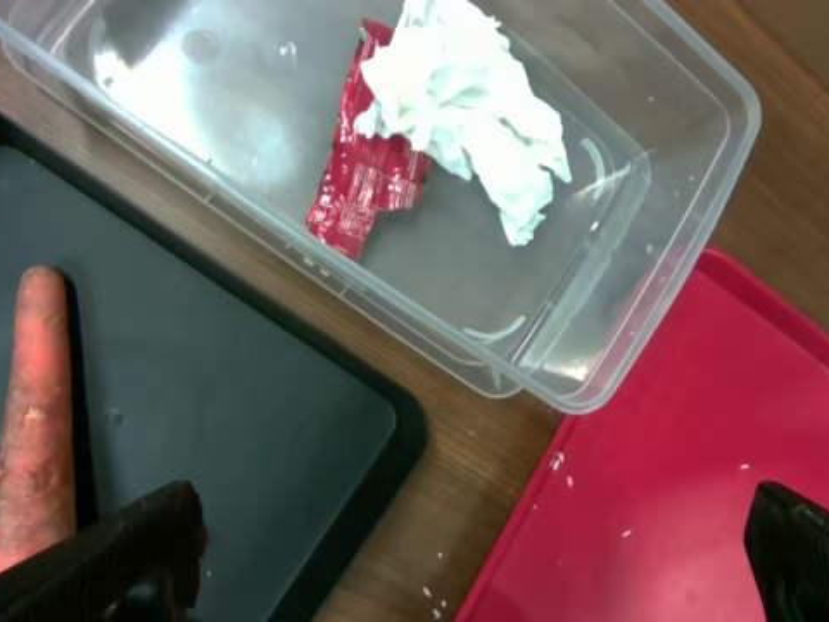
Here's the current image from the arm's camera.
If I drag the red snack wrapper straight toward the carrot, which way does it move in the image, right or left? left
After a 90-degree counterclockwise rotation of the image, is the carrot positioned above or below the red snack wrapper? below
Cropping in from just one edge, from which edge, bottom or top, would the carrot survive longer than the white tissue? top
If the image is covered over from the top downward, is the red snack wrapper hidden before the white tissue? no
